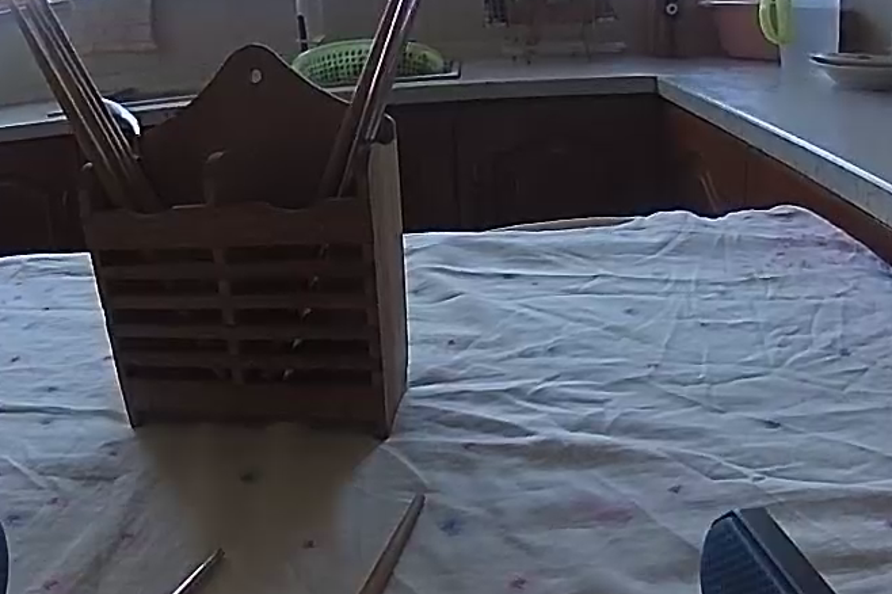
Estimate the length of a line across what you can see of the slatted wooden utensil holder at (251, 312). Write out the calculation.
Actual size ≈ 19.1 cm
Edges: (238, 53), (250, 423)
Size in the image = √((250 - 238)² + (423 - 53)²) = 370 px
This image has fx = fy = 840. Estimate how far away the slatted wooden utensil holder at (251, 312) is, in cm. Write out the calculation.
Distance = focal length · actual size / size in the image = 840 · 19.1 / 370 = 43.4 cm
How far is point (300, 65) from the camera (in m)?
1.57
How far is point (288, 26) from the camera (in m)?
1.90
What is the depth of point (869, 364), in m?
0.39
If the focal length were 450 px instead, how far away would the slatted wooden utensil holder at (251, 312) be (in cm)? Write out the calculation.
Distance = focal length · actual size / size in the image = 450 · 19.1 / 370 = 23.2 cm
